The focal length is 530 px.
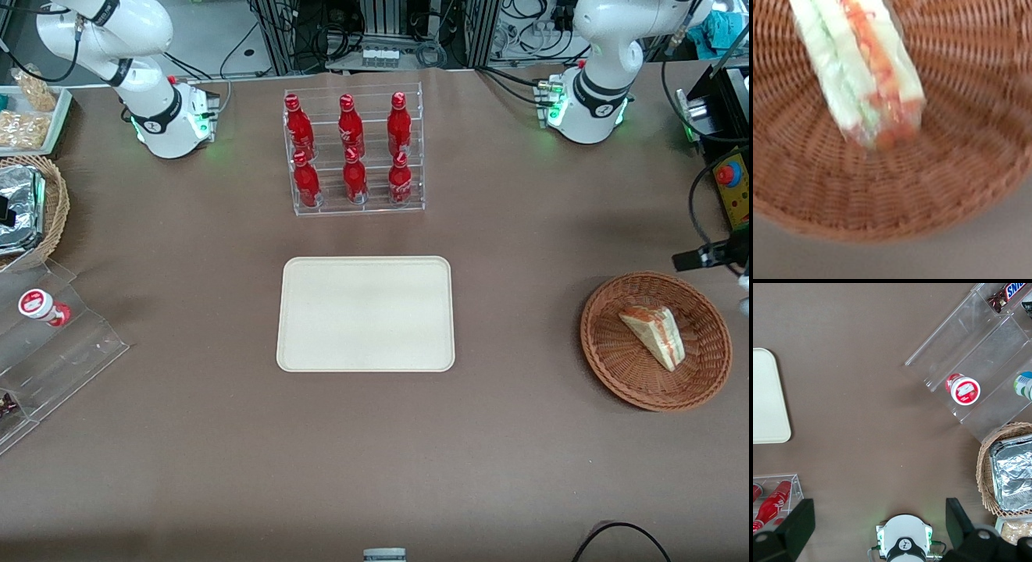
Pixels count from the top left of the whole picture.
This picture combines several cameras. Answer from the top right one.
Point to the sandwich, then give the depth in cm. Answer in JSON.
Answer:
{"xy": [849, 34], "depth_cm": 30.9}

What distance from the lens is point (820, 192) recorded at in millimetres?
411

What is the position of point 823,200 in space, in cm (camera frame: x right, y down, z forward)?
(-5.3, 4.7, 40.6)

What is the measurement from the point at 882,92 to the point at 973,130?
13.7 centimetres

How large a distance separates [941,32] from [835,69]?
113mm

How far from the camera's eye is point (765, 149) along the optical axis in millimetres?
414

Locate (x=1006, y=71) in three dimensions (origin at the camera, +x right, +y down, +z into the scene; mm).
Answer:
(82, -47, 396)

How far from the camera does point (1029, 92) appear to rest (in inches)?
15.00

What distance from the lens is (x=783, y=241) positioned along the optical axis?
0.456 metres

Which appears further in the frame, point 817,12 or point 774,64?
point 774,64

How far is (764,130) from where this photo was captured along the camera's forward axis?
41.7 centimetres

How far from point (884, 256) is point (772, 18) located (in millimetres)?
213

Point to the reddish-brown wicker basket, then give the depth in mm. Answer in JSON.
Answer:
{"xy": [1001, 89], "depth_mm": 400}

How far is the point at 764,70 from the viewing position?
0.397m

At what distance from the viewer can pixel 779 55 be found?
39.1 centimetres

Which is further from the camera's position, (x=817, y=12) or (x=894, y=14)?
(x=894, y=14)

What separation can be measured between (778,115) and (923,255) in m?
0.169

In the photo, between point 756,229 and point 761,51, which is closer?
point 761,51

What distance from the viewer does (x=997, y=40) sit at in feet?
1.276
